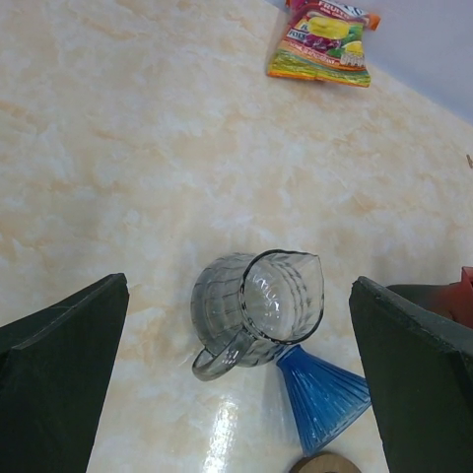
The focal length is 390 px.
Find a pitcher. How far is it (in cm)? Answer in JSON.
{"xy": [255, 304], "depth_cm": 38.0}
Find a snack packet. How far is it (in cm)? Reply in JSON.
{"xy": [319, 48], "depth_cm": 48.7}
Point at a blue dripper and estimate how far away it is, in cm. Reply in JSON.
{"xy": [328, 394], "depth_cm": 35.2}
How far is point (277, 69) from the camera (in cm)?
49.4
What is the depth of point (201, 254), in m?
0.394
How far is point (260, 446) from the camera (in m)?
0.359
